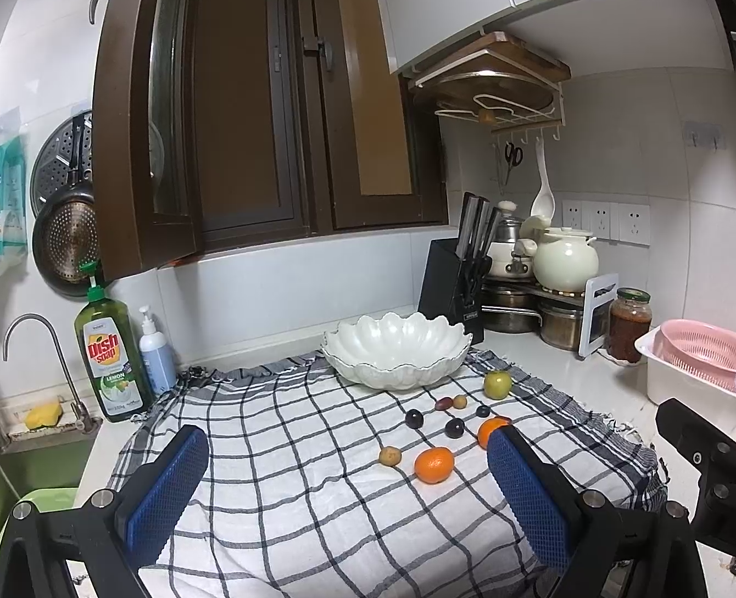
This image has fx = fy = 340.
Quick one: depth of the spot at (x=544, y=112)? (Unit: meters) Measured from the camera, the spot at (x=544, y=112) is 0.624m away.
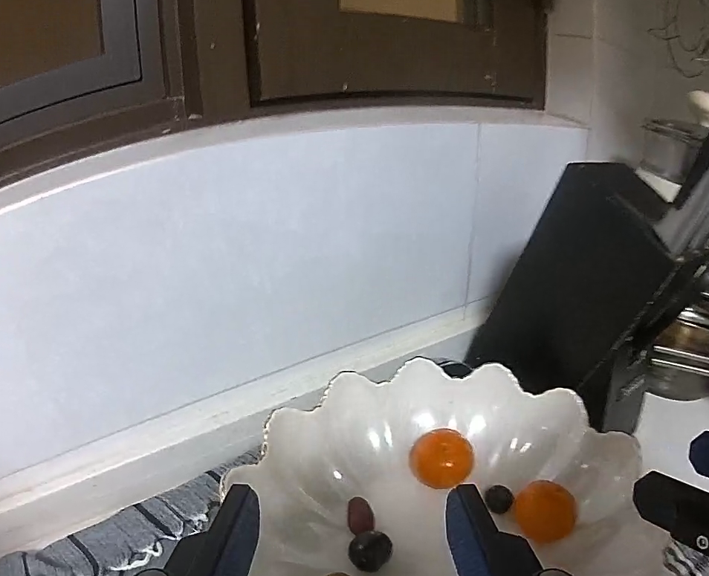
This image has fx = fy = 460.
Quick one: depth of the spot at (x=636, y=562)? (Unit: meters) Measured from the camera, the spot at (x=636, y=562) is 0.205m away.
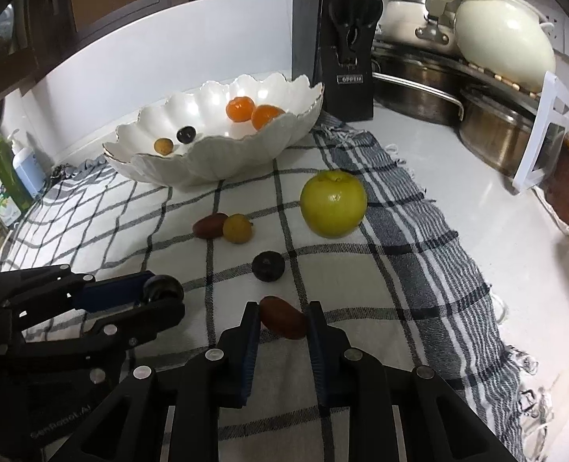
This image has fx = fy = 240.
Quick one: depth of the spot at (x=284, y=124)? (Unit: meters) Measured from the camera, the spot at (x=284, y=124) is 0.190m away.
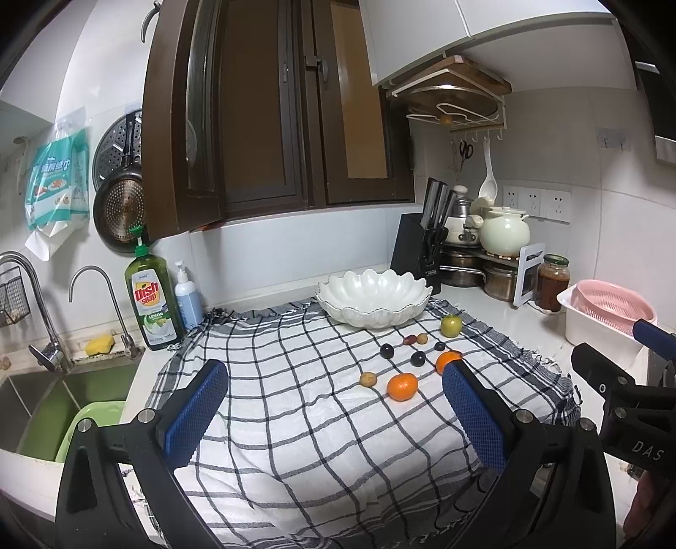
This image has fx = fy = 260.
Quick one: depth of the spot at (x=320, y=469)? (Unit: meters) Measured from the camera, the spot at (x=320, y=469) is 0.254m away.
